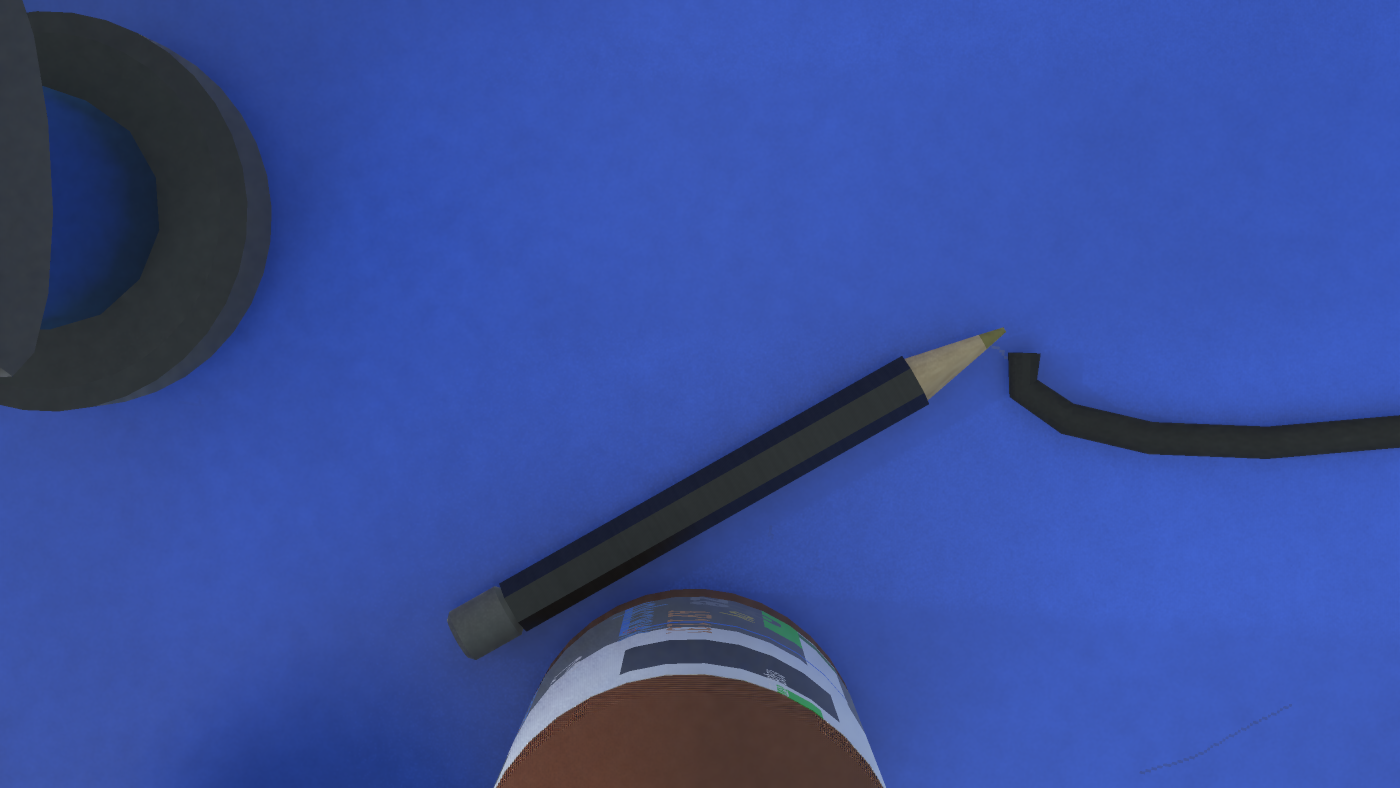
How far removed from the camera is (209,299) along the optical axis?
1.562ft

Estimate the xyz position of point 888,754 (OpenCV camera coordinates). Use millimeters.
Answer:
(35, 67, 512)

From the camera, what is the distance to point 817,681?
0.44 m

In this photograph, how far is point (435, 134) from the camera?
1.669 feet

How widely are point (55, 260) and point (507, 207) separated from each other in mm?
117

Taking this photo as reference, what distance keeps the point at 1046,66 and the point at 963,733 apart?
12.4cm

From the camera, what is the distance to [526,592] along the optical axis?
50.2cm

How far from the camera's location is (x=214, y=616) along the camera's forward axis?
0.51 m

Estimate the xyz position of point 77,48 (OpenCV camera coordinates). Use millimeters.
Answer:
(-107, -59, 473)

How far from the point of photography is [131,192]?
1.485ft

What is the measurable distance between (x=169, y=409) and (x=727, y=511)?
4.14 inches

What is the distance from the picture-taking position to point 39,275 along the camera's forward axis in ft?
1.15

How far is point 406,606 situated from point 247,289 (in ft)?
0.22

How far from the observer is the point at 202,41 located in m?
0.51

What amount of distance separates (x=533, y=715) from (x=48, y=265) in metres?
0.12

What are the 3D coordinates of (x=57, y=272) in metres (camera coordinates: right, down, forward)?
(-0.096, -0.018, 0.414)

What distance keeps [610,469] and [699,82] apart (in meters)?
0.07

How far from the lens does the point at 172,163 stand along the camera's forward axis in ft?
1.55
